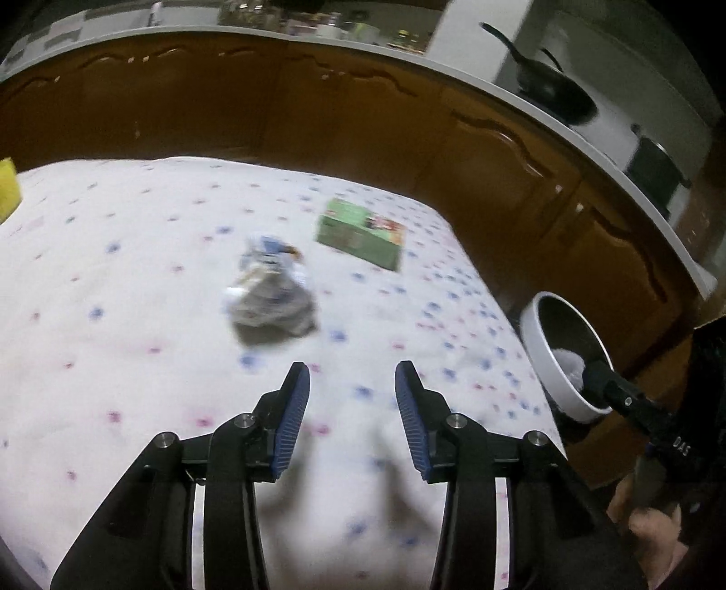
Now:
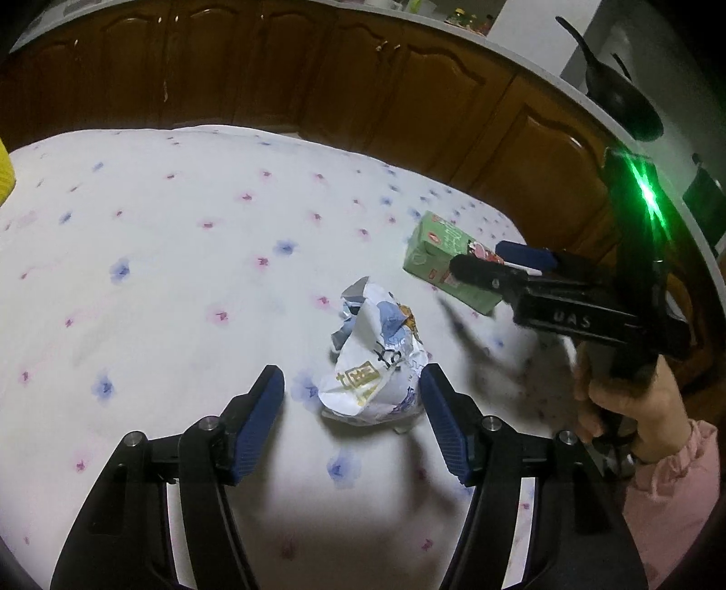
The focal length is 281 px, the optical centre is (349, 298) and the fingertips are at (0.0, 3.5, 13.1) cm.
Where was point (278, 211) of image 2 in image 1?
[222, 209]
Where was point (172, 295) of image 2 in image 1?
[147, 259]
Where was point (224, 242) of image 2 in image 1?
[182, 228]
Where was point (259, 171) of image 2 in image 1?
[210, 185]
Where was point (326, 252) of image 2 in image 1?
[254, 232]
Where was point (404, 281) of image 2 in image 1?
[313, 247]
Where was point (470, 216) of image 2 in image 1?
[384, 205]
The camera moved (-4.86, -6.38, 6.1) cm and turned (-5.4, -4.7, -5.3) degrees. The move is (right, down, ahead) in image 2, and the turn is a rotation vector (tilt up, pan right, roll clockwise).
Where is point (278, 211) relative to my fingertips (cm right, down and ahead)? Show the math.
Match in image 1: (222, 209)
Lens distortion: too large to triangulate
Depth ~ 20.1 cm
Right of the camera ~ -5.4 cm
Down from the camera ~ -6.5 cm
From the fingertips = (right, down, depth) - fingertips = (-5.4, -6.5, 20.1) - (0.0, 3.5, 13.1) = (-5.4, -10.0, 7.0) cm
Between the fingers? no
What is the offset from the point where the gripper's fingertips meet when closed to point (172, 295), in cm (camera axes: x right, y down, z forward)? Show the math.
Match in image 1: (147, 259)
Lens distortion: too large to triangulate
Depth ~ 13.7 cm
Right of the camera ~ -10.1 cm
Down from the camera ~ -0.1 cm
From the fingertips = (right, down, depth) - fingertips = (-10.1, -0.1, 13.7) - (0.0, 3.5, 13.1) = (-10.1, -3.6, 0.6) cm
Between the fingers? no
